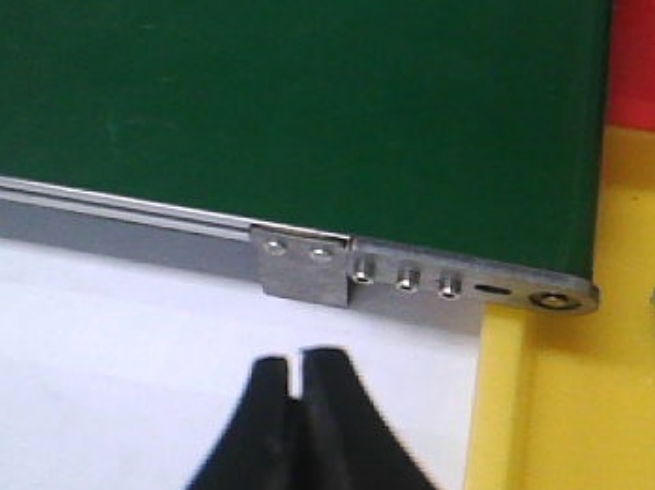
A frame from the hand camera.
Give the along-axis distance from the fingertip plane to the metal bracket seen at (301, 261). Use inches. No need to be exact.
Depth-wise, along the approach, the metal bracket seen at (301, 261) lies in front of the fingers by 8 in.
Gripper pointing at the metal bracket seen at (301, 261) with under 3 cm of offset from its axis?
no
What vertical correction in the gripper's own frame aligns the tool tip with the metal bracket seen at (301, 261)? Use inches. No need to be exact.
The gripper's vertical error to the metal bracket seen at (301, 261), expressed in its own frame, is 3 in down.
